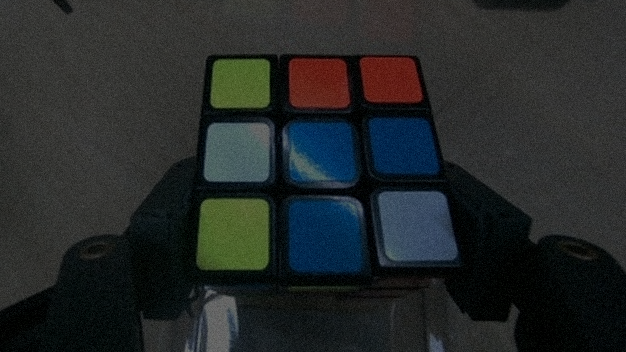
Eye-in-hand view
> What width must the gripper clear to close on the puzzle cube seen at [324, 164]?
~5.6 centimetres
